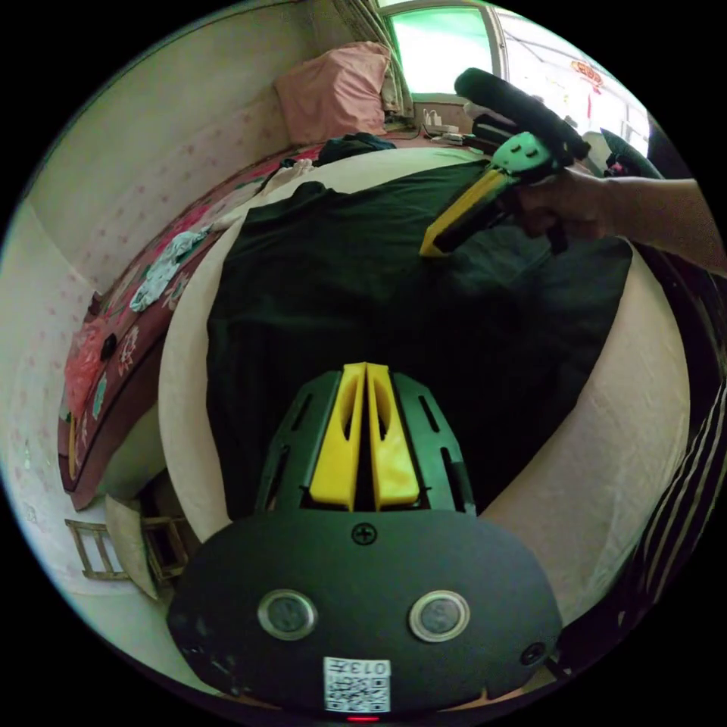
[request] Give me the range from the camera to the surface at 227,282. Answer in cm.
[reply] 25.7 centimetres
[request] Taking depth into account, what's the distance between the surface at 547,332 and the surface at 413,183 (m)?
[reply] 0.368 metres
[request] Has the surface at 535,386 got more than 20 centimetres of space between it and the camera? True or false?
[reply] false
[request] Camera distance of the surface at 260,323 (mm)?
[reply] 204 millimetres
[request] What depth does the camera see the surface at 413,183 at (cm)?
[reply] 31.2 centimetres
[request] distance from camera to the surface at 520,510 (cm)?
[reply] 11.6 centimetres
